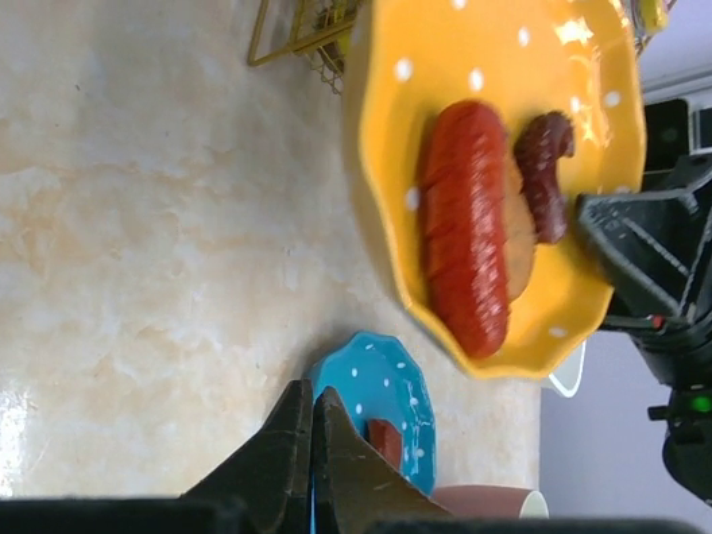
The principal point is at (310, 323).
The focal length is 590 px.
Can you work out the 3D position of the sausage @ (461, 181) relative to the camera? Please use x right, y up, z backward and give the numbers in centimetres. -> 5.2, 4.9, -20.1
